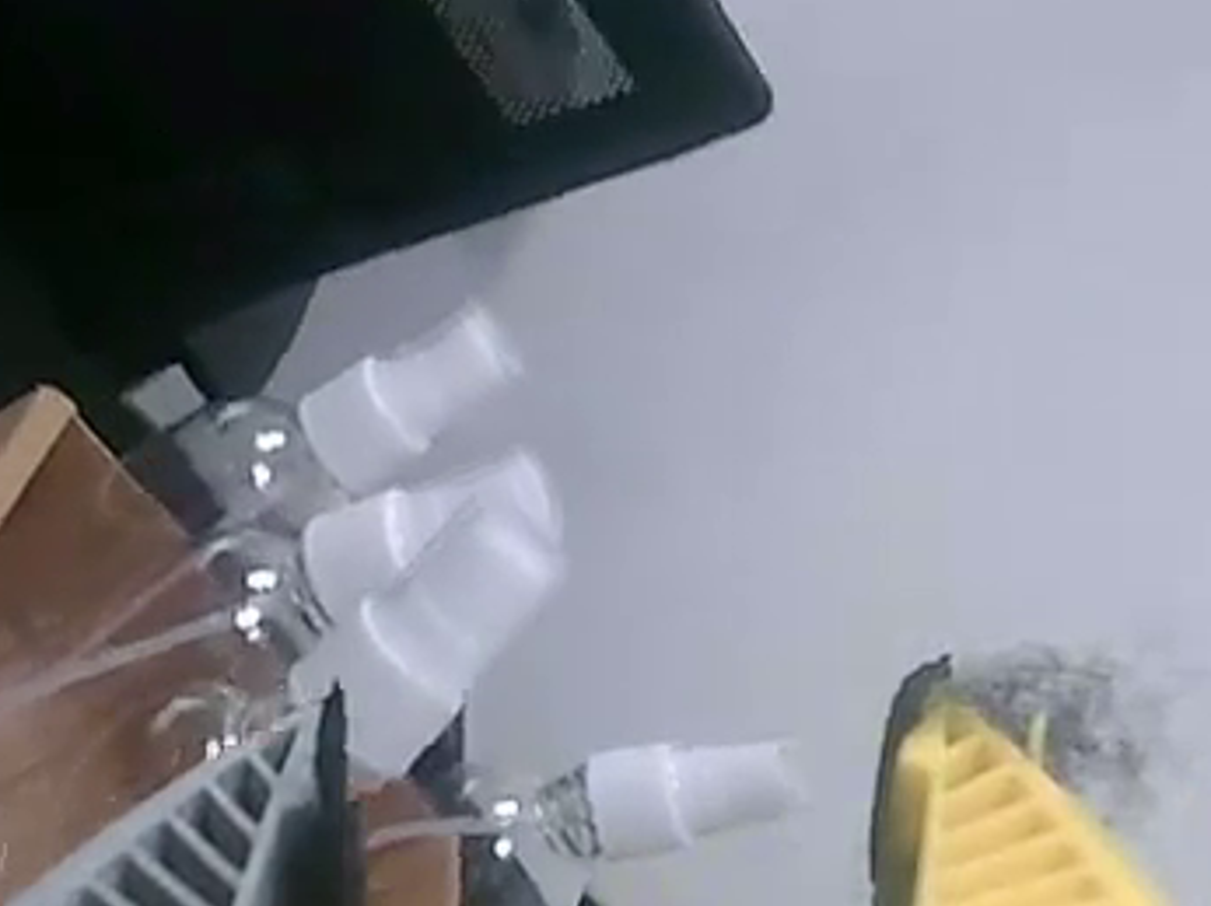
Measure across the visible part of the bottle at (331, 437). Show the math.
True span ~ 7.6 cm
Edge pixels: (166, 499), (520, 366)
Span in the image = sqrt((520 - 166)**2 + (499 - 366)**2) = 378 px
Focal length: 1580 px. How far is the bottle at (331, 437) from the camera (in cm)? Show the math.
Depth = focal length * true span / span in the image = 1580 * 7.6 / 378 = 31.8 cm
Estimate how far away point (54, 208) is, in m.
0.615
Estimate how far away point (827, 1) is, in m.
1.135
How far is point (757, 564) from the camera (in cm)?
121.8
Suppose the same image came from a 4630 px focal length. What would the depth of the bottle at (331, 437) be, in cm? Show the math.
Depth = focal length * true span / span in the image = 4630 * 7.6 / 378 = 93.1 cm
